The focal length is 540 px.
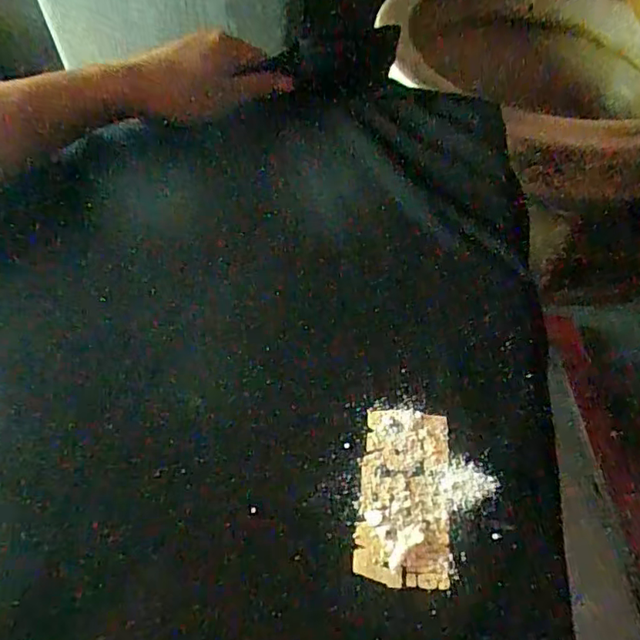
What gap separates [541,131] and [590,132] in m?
0.05

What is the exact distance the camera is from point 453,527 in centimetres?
23.5

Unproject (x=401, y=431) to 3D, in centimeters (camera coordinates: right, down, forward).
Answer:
(4.0, 5.4, 26.3)

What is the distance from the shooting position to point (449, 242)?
56.1cm

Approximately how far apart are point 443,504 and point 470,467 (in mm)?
22

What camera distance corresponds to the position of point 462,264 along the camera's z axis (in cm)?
57.6

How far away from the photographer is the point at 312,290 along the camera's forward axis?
58.9 cm

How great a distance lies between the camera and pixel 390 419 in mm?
267

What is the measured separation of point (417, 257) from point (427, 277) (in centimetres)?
2.9

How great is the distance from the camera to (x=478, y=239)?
563 millimetres

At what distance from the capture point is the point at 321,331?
1.989 ft

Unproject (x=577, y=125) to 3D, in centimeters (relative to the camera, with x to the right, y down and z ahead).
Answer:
(25.8, -19.4, 51.9)

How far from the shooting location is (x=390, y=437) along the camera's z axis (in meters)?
0.26

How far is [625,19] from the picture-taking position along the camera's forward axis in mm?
672

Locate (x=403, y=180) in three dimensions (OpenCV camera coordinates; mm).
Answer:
(80, -132, 505)
